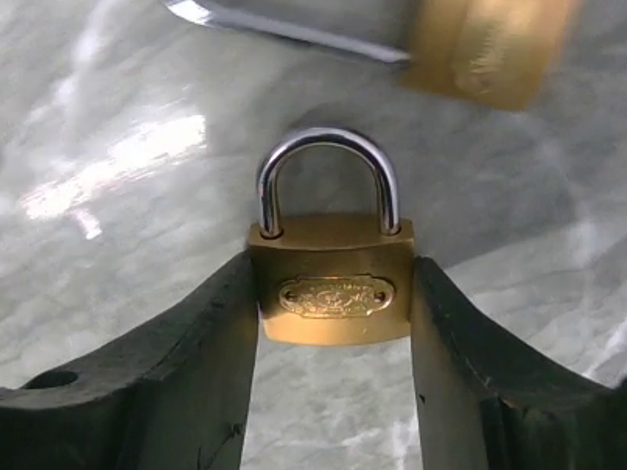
Looking from the bottom of the picture upward, is the shackle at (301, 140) seen later than the padlock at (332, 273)? yes
In a NumPy image array indexed as img[row, col] with row 0 at the top, is the row index of the padlock smaller than that of the shackle? no
